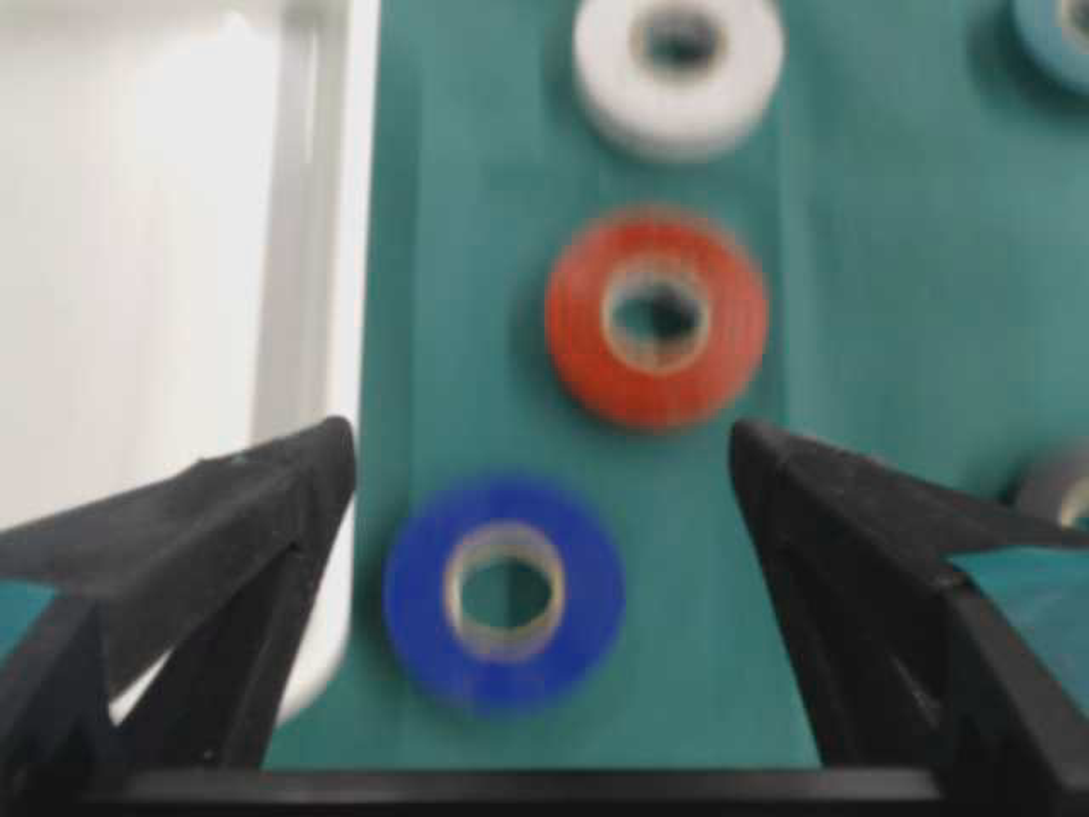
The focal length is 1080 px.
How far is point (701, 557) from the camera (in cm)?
35.8
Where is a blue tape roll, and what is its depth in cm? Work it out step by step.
Pixel: (463, 673)
Opposite edges: (385, 594), (623, 594)
Size in pixels = 623 - 385 = 238 px
True size ≈ 7.3 cm
Depth = focal length × true size / size in pixels = 1080 × 7.3 / 238 = 33.1 cm
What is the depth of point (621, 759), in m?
0.341
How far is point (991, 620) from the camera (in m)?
0.089
